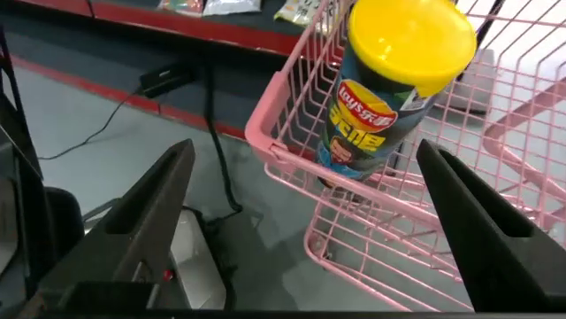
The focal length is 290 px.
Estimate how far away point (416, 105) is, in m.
0.17
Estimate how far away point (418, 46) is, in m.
0.15
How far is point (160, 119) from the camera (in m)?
1.19
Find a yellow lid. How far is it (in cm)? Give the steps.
Pixel: (411, 35)
Edge pixels: (352, 48), (475, 48)
Size in the image = 475 - 352 = 123 px
Actual size ≈ 6.5 cm
Distance from the camera = focal length × actual size / size in the image = 290 × 6.5 / 123 = 15.3 cm
